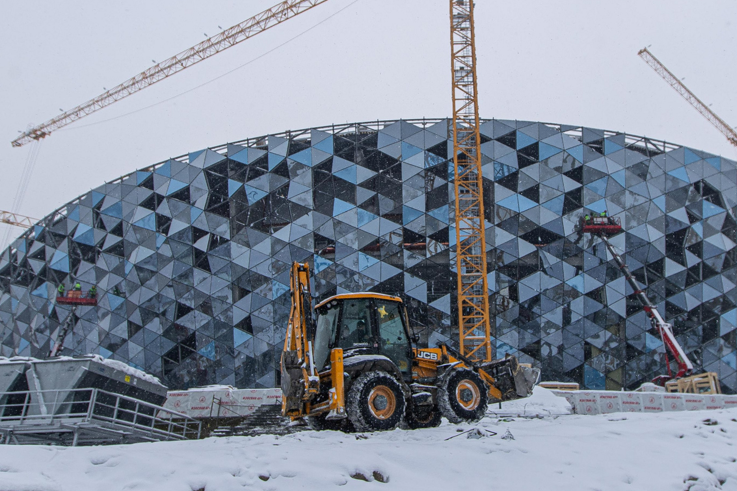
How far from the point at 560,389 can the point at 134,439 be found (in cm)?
1487

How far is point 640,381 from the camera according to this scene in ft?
106

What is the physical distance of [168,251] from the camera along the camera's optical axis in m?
37.3

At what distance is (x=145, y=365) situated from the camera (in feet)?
122

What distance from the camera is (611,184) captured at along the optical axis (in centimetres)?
3385

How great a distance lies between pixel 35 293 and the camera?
42366 mm

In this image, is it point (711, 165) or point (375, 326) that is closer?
point (375, 326)

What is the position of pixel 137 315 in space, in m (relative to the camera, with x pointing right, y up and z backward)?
(-12.33, -3.70, -37.75)

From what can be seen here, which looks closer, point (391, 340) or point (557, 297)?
point (391, 340)

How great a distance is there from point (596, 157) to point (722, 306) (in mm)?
10158

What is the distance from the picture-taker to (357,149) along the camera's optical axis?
35229 mm

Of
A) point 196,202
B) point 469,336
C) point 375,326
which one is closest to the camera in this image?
point 375,326

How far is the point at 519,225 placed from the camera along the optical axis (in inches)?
1322

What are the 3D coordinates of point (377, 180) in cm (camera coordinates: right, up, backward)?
(56, 340, -3471)

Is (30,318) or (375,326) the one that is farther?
(30,318)

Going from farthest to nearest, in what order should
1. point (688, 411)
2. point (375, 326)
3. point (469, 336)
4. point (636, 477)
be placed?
point (469, 336), point (688, 411), point (375, 326), point (636, 477)

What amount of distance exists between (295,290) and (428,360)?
3219 mm

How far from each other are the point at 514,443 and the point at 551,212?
25054mm

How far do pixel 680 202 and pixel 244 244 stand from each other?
2312cm

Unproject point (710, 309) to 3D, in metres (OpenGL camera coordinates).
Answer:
(17.75, -3.33, -33.16)

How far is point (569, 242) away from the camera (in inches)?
1316

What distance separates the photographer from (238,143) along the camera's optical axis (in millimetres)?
37066

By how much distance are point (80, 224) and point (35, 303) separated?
5.98 metres
